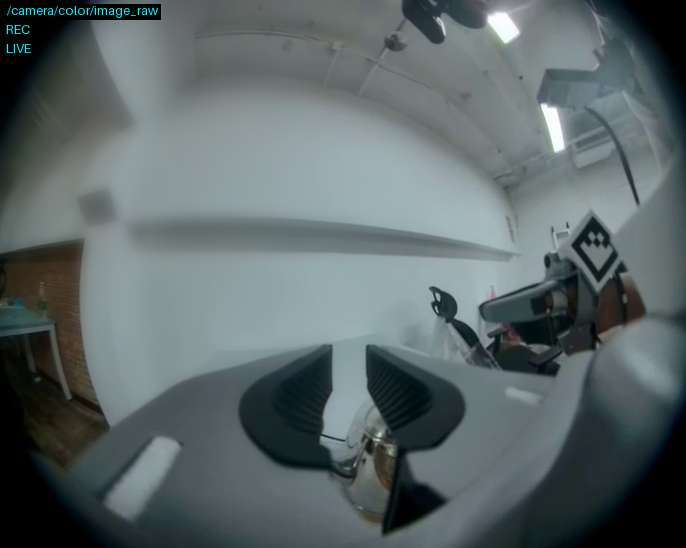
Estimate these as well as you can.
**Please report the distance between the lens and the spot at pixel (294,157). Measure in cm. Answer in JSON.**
{"value_cm": 84.7}

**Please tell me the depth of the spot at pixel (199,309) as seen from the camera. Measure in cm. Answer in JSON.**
{"value_cm": 71.6}

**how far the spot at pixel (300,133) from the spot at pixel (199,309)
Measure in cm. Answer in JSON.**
{"value_cm": 128.4}

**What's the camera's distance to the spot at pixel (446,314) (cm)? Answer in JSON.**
{"value_cm": 78.9}

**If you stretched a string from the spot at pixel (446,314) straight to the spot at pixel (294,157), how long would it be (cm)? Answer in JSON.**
{"value_cm": 128.0}

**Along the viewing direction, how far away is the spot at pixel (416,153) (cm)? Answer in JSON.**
{"value_cm": 128.9}

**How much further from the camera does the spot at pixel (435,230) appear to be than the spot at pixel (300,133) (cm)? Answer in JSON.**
{"value_cm": 32.1}

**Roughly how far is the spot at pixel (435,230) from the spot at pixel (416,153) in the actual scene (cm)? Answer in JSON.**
{"value_cm": 82.0}

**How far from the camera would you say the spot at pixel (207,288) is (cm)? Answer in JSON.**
{"value_cm": 74.5}

